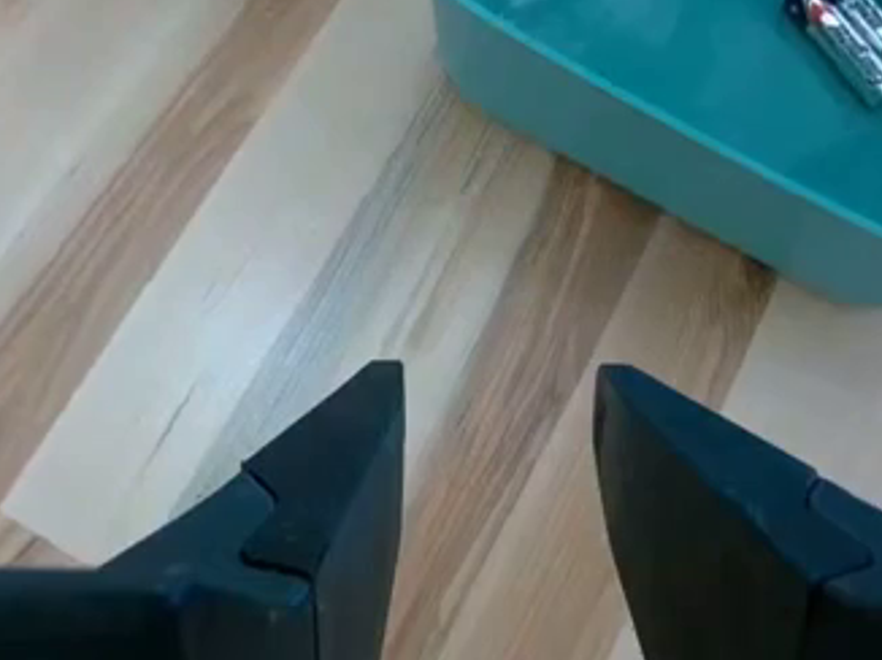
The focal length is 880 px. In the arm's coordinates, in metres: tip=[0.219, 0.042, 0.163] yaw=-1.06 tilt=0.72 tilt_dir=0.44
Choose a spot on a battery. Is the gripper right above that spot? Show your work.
Battery: at (815, 17)
Going straight down, the gripper lands at: (428, 519)
Offset right in the image ~ 0.130 m
Offset up in the image ~ 0.161 m
Image right, in the arm's axes = (cos(yaw), sin(yaw)) = (cos(-1.06), sin(-1.06)) = (0.489, -0.872)
Image up, in the arm's axes = (-sin(yaw), cos(yaw)) = (0.872, 0.489)
Move = offset right * image right + offset up * image up = 0.130 * (0.489, -0.872) + 0.161 * (0.872, 0.489) = (0.204, -0.035) m
New position = tip + move = (0.219, 0.042) + (0.204, -0.035) = (0.423, 0.007) m
Length of the move = sqrt(0.204**2 + (-0.035)**2) = 0.207 m
Lined up (within 0.02 m)? 0.207 >= 0.02, so no
